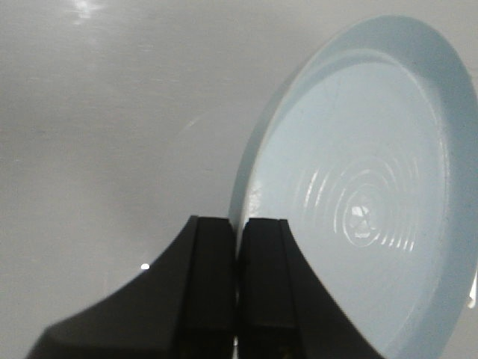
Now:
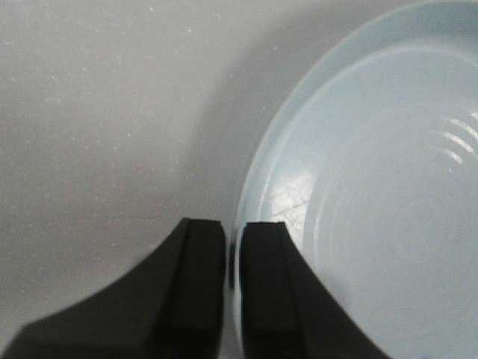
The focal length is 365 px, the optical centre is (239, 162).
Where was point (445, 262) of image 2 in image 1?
[471, 319]
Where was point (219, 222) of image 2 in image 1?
on the gripper
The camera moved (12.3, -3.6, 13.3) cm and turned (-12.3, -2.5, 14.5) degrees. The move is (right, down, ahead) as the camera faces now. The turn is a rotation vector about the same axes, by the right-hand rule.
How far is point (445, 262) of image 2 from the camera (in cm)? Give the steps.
In image 1: (471, 319)
Lens distortion: small
With the camera's turn undone = (471, 319) rotated by (12.3, 2.5, -14.5) degrees = (504, 175)
Parallax in y = 175 - 262 = -87 px
Pixels from centre = 175 - 162 = 13 px
Depth = (focal length * move down - pixels from centre * move ahead) / parallax = (365 * (-3.6) - 13 * 13.3) / (-87) = (-1314 - 172.9) / (-87) = -1486.9 / (-87) = 17.1 cm
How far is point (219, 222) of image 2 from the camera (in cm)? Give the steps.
In image 1: it moves with the camera, so can't triangulate
Estimated depth: about 11.1 cm
